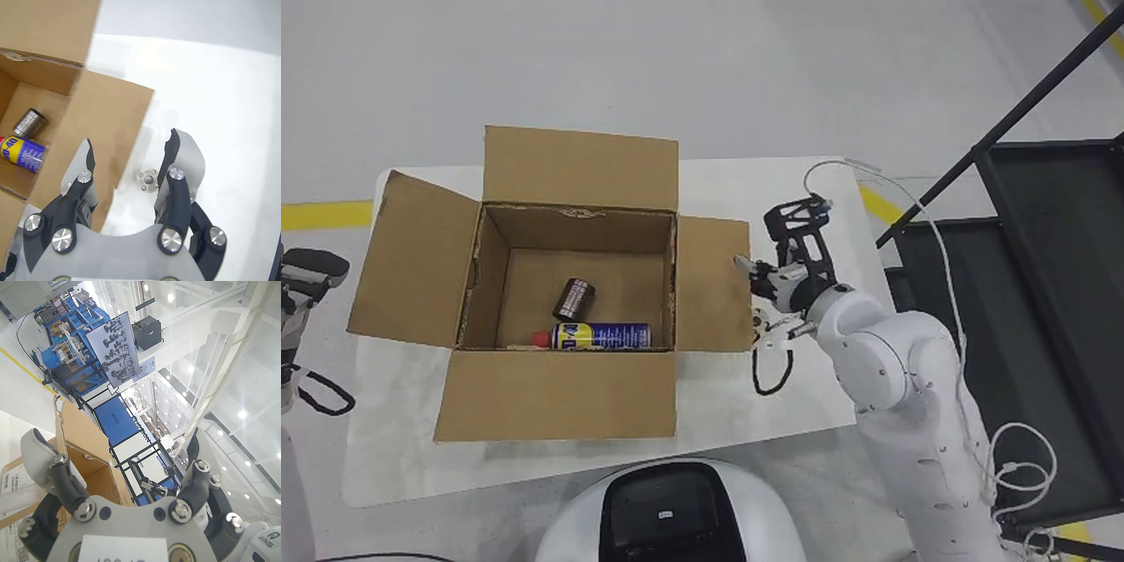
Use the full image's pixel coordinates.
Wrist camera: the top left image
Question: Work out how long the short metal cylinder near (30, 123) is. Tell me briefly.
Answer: Estimated 8 cm.

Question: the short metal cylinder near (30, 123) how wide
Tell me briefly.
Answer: roughly 5 cm

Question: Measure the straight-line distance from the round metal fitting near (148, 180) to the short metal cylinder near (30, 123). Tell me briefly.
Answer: 32 cm or so.

